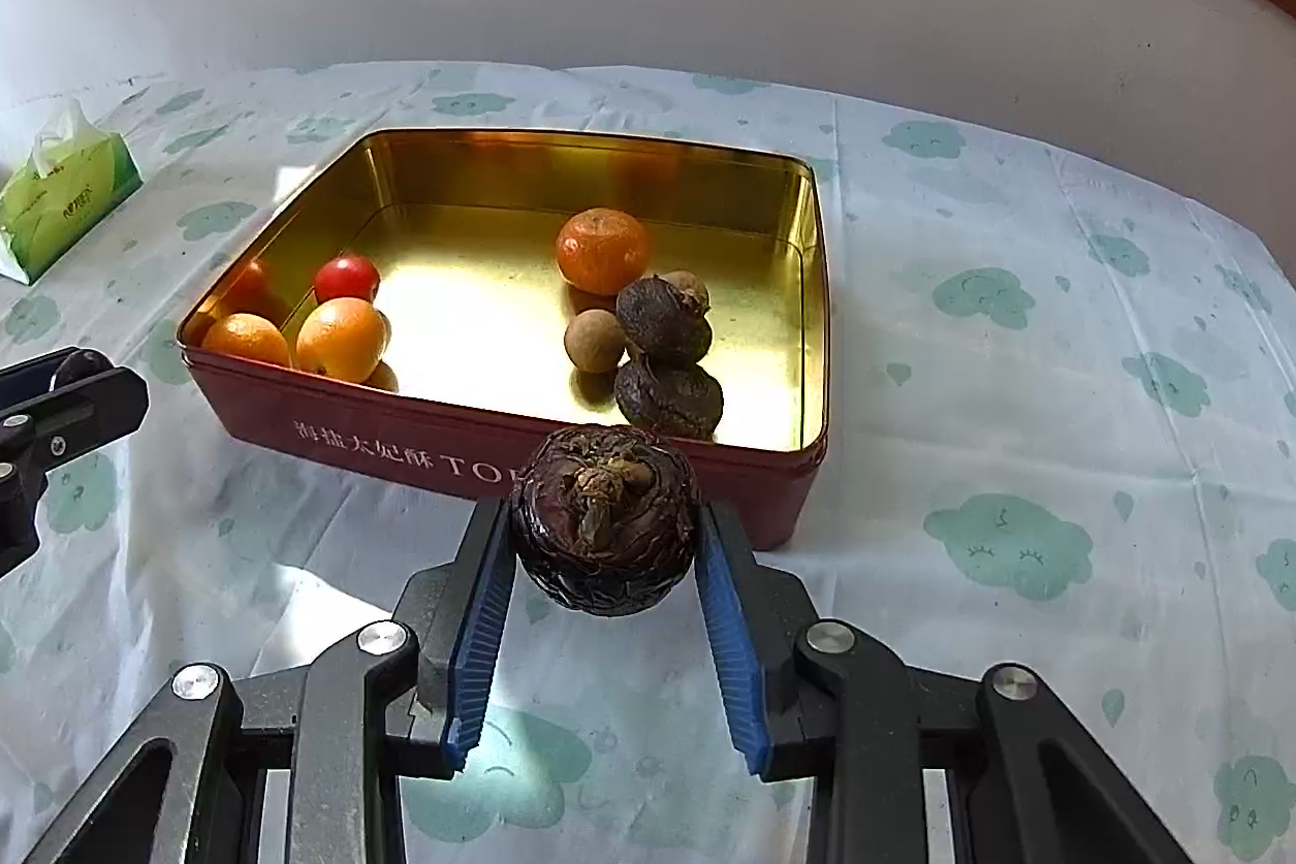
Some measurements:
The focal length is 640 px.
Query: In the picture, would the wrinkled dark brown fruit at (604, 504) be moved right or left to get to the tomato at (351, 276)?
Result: left
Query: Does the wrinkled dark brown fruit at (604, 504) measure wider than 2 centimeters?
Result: Yes
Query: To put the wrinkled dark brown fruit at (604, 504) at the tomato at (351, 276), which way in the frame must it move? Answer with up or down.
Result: up
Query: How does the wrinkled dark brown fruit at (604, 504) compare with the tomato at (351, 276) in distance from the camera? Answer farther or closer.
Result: closer
